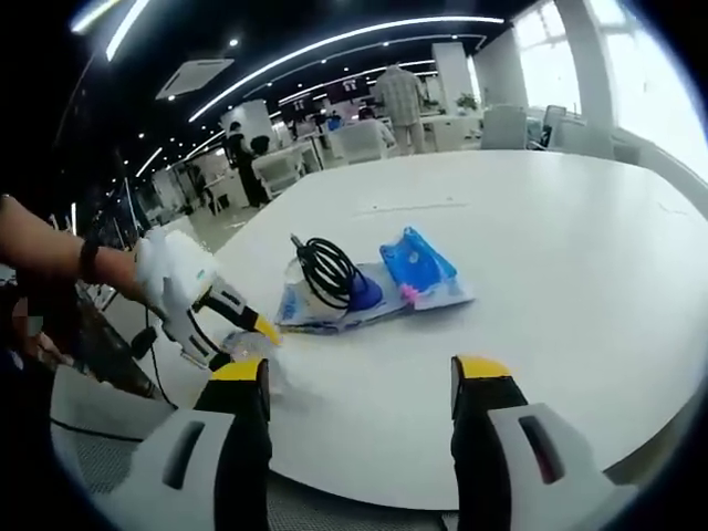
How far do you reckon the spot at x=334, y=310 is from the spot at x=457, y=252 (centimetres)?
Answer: Around 22.6 centimetres.
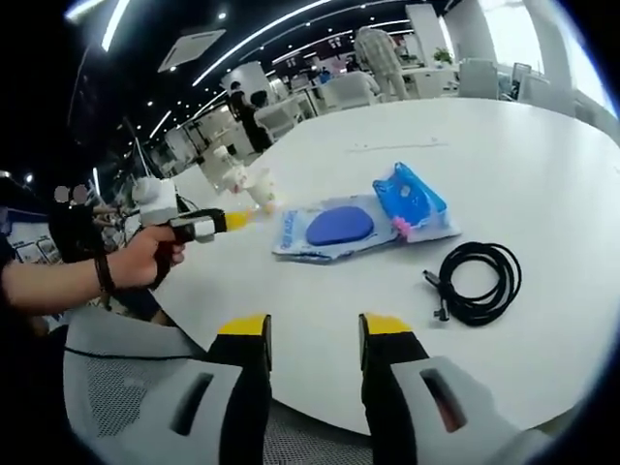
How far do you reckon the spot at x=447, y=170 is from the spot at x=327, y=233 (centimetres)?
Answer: Around 27.4 centimetres.
